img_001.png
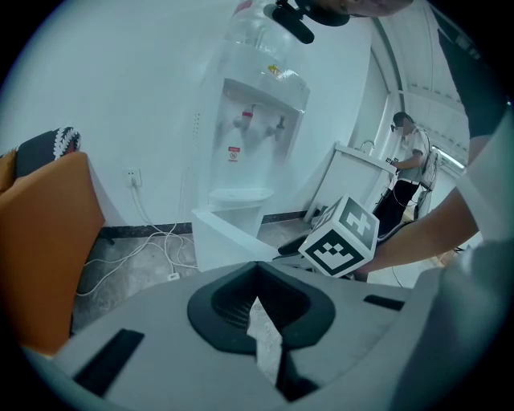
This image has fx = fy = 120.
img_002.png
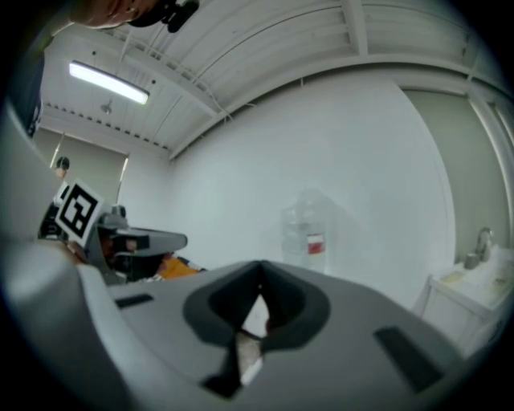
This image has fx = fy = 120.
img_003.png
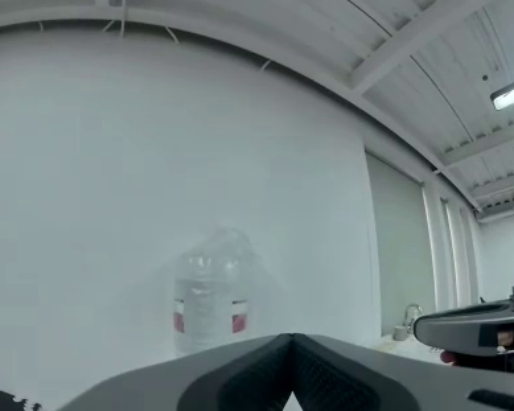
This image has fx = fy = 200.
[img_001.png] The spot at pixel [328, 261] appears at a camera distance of 0.124 m.
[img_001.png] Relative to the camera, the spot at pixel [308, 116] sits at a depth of 0.625 m.
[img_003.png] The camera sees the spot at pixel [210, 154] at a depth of 1.005 m.
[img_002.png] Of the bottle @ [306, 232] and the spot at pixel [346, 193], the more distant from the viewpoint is the spot at pixel [346, 193].
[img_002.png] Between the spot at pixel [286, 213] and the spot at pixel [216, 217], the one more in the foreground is the spot at pixel [286, 213].
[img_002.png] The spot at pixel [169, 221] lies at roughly 2.210 m from the camera.
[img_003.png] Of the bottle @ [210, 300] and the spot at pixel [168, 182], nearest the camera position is the bottle @ [210, 300].
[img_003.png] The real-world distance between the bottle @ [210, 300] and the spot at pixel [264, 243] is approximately 0.441 m.
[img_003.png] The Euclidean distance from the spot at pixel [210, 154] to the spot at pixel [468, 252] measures 4.353 m.
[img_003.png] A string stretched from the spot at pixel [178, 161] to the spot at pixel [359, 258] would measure 1.169 m.
